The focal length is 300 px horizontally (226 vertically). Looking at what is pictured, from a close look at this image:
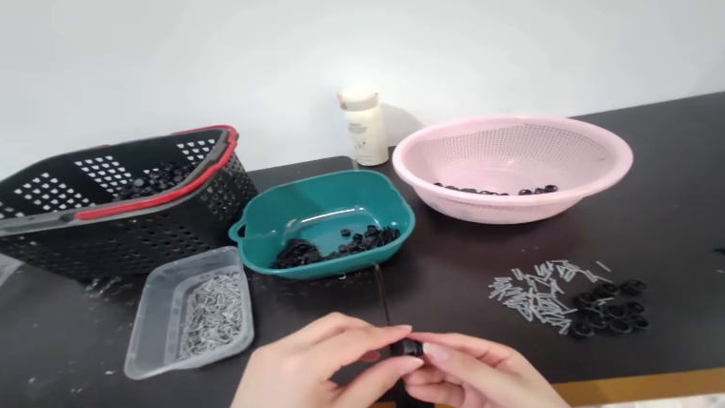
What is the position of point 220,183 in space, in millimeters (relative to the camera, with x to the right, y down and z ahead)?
(-191, -35, 404)

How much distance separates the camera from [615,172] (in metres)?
0.345

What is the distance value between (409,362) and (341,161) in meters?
0.586

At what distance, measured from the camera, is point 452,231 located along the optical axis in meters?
0.473

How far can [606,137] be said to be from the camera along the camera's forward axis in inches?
16.28

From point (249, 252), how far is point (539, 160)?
1.429 ft

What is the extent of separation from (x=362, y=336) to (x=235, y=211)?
1.087 ft

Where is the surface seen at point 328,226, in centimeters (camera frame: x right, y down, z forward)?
(-5.4, 4.6, 47.0)

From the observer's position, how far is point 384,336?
0.183 metres

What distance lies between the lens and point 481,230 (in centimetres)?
46.7

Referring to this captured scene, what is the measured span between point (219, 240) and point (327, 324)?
29.3cm

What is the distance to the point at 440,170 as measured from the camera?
51.5 centimetres

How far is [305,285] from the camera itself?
391mm

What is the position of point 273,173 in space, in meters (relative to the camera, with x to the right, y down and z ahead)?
(-0.226, -0.101, 0.765)

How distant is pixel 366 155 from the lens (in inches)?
23.75

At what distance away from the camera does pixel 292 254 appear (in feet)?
1.338

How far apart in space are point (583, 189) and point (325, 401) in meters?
0.345
